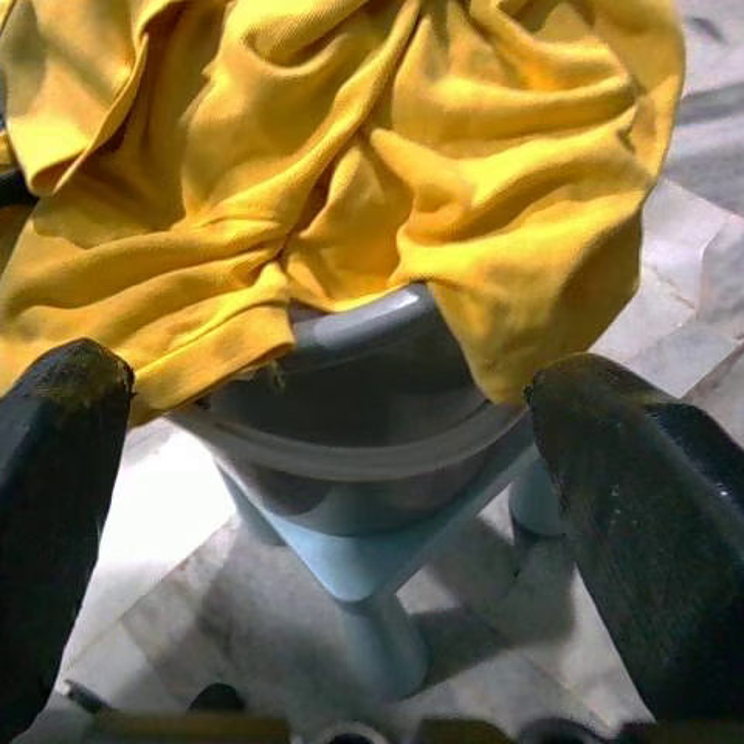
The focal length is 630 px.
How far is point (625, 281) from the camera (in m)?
0.237
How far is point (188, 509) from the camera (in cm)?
84.8
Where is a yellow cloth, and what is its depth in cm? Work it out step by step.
Location: (231, 161)
Edge pixels: (6, 210), (637, 210)
Apparent span = 637 - 6 = 631 px
Physical span ≈ 24.2 cm
Distance from the camera = focal length * physical span / apparent span = 630 * 24.2 / 631 = 24.2 cm
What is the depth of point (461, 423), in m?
0.301
